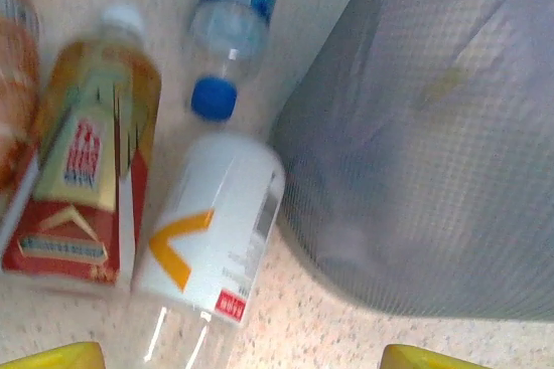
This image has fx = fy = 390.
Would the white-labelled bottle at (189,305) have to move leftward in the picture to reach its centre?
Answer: no
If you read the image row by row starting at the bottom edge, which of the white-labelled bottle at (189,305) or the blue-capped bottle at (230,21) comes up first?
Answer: the white-labelled bottle
